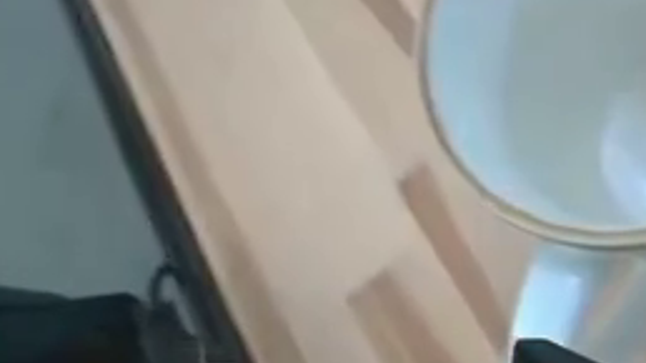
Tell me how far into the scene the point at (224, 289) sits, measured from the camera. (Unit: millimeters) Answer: The point at (224, 289) sits about 371 millimeters away.
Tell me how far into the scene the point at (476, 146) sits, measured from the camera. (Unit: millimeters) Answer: The point at (476, 146) sits about 192 millimeters away.
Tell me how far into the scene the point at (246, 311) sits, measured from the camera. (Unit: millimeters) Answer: The point at (246, 311) sits about 362 millimeters away.
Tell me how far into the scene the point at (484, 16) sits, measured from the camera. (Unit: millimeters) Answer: The point at (484, 16) sits about 203 millimeters away.
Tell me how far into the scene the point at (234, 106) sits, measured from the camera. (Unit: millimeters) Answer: The point at (234, 106) sits about 391 millimeters away.
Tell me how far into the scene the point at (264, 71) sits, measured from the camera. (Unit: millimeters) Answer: The point at (264, 71) sits about 385 millimeters away.
